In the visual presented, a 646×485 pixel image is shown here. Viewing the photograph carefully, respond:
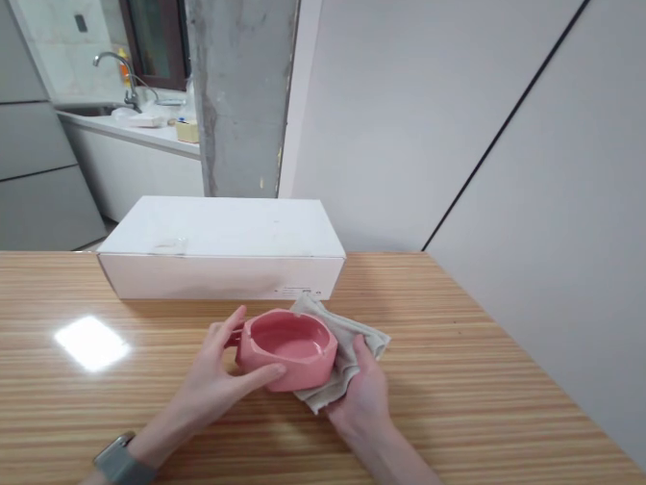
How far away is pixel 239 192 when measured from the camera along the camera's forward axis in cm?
80.7

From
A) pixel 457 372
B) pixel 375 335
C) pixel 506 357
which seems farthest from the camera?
pixel 506 357

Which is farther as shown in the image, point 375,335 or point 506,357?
point 506,357

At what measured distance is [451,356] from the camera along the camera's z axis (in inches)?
17.52

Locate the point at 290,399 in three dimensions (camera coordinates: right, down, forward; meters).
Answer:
(-0.040, 0.242, 0.342)

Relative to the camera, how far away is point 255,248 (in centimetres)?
42.2

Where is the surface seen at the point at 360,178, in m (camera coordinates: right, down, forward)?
(0.075, -0.182, 0.682)

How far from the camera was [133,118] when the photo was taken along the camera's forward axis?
1.04m

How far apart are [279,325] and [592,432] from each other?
14.70 inches

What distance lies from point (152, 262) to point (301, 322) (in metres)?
0.23

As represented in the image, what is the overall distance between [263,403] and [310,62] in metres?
0.74

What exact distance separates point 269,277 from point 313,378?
191 mm

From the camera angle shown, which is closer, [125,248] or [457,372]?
[125,248]

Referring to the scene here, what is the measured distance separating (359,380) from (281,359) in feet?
0.29

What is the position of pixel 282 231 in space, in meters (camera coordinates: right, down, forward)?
(-0.068, -0.023, 0.479)

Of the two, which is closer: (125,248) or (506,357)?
(125,248)

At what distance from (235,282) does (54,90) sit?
2667 millimetres

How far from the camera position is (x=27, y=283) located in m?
0.42

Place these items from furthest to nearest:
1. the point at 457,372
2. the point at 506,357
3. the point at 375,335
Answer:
the point at 506,357 → the point at 457,372 → the point at 375,335

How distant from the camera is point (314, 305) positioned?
0.38 m

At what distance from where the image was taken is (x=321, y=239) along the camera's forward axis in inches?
18.45

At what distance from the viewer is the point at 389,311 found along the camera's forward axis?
1.696 feet

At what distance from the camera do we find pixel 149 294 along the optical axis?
42.7 centimetres
